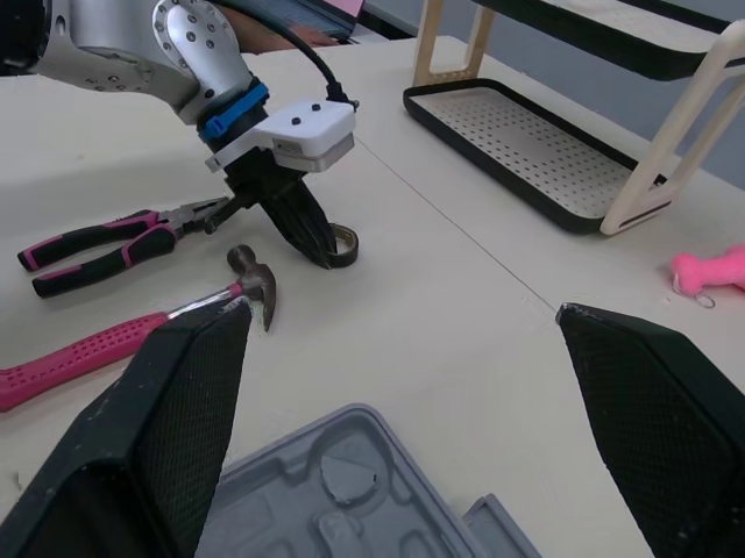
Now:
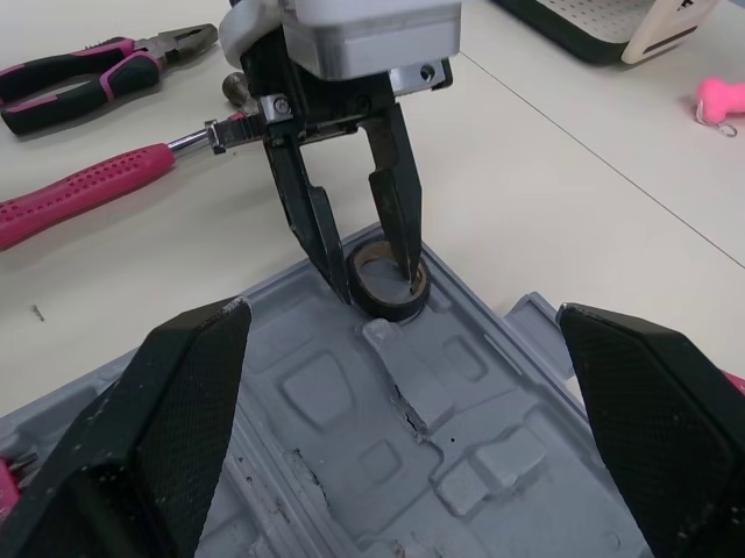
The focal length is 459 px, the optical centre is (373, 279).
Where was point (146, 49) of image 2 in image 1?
[167, 220]
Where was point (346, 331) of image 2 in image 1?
[305, 520]
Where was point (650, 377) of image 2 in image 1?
on the gripper
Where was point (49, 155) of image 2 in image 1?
[65, 317]
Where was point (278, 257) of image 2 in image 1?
[253, 432]
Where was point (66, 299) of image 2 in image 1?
hidden
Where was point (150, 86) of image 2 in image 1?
[165, 256]
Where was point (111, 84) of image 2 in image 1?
[130, 254]
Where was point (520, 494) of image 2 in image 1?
out of view
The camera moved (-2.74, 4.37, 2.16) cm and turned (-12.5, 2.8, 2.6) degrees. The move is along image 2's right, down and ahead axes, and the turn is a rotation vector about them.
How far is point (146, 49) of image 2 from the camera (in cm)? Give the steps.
Same point in image 1: (167, 220)
Lens distortion: small
Without the rotation = (167, 220) rotated by (12.5, -2.8, -2.6) degrees = (122, 122)
Parallax in y = 122 − 49 = 73 px
Pixels from centre = 122 − 279 = -157 px
Depth = (focal length × move down − pixels from centre × move ahead) / parallax = (459 × 4.37 − (-157) × 2.16) / 73 = (2005.83 − (-339.12)) / 73 = 2344.95 / 73 = 32.1 cm
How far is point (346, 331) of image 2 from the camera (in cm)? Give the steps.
Same point in image 1: (305, 520)
Lens distortion: small
Without the rotation = (305, 520) rotated by (12.5, -2.8, -2.6) degrees = (297, 408)
Parallax in y = 408 − 331 = 77 px
Pixels from centre = 408 − 279 = 129 px
Depth = (focal length × move down − pixels from centre × move ahead) / parallax = (459 × 4.37 − 129 × 2.16) / 77 = (2005.83 − 278.64) / 77 = 1727.19 / 77 = 22.4 cm
